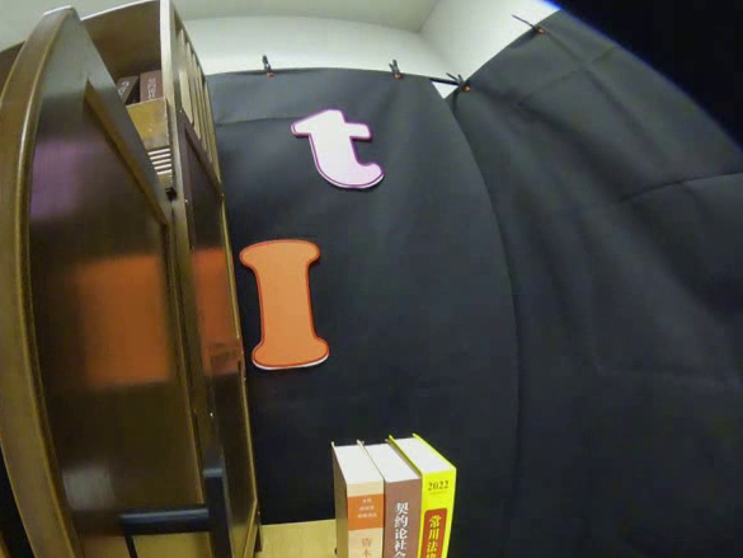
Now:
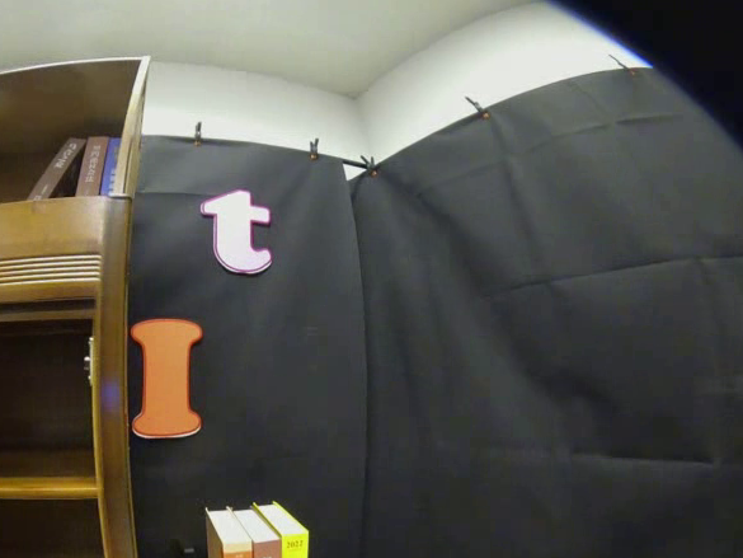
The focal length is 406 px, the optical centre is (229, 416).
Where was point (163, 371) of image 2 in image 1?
[281, 296]
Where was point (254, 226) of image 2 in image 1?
[355, 142]
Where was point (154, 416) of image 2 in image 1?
[275, 345]
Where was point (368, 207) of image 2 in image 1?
[473, 119]
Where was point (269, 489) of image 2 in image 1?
[411, 422]
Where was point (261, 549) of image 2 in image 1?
[394, 492]
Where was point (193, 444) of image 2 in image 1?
[323, 374]
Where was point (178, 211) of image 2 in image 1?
[268, 135]
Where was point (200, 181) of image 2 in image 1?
[283, 106]
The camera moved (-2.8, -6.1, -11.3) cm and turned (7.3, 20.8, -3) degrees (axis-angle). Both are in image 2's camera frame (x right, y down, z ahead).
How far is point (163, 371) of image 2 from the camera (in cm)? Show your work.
Same point in image 1: (281, 296)
Lens distortion: too large to triangulate
Depth by eye ≈ 101.2 cm
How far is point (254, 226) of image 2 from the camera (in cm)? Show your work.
Same point in image 1: (355, 142)
Lens distortion: too large to triangulate
Depth by eye ≈ 107.4 cm
